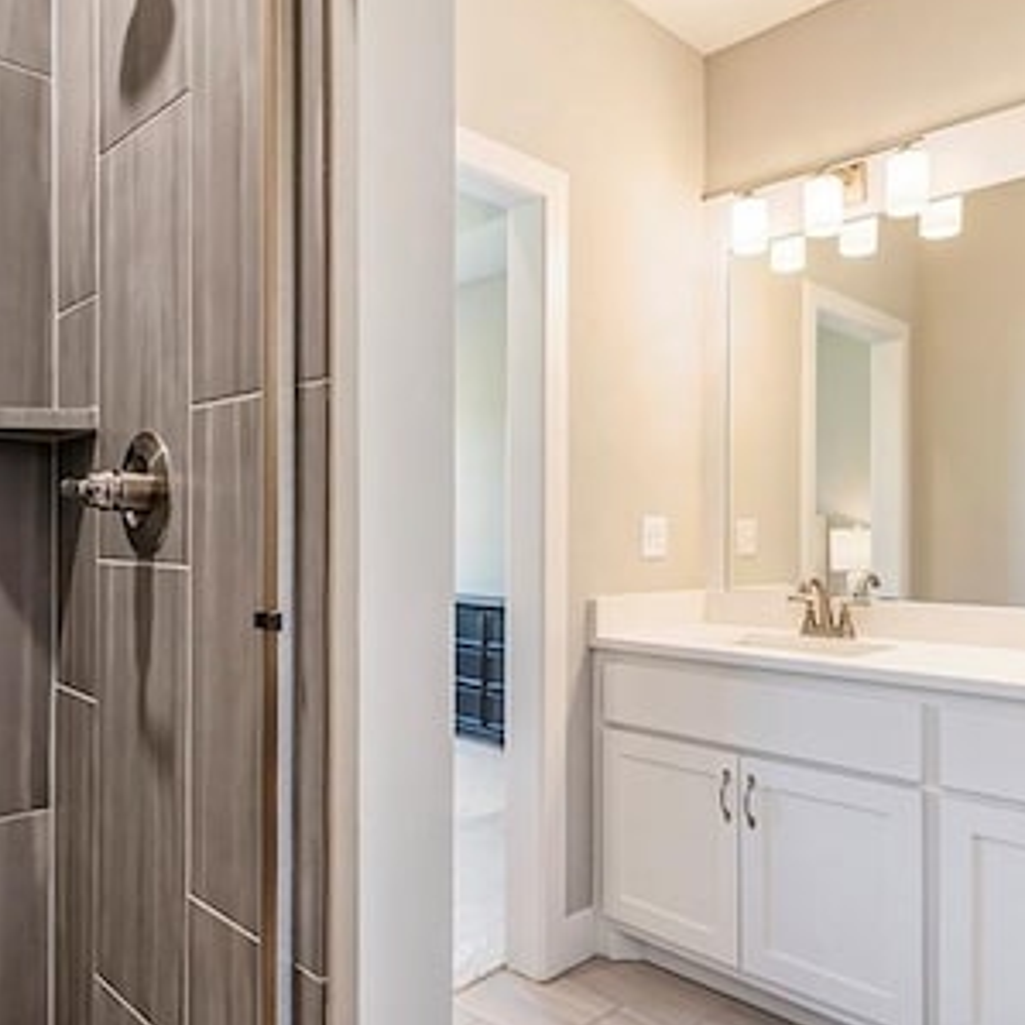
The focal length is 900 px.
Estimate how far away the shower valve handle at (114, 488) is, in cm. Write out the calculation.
Edge pixels: (140, 431), (140, 557)
Physical size ≈ 16.3 cm
Size in pixels = 557 - 431 = 126 px
Distance = focal length × physical size / size in pixels = 900 × 16.3 / 126 = 116.4 cm
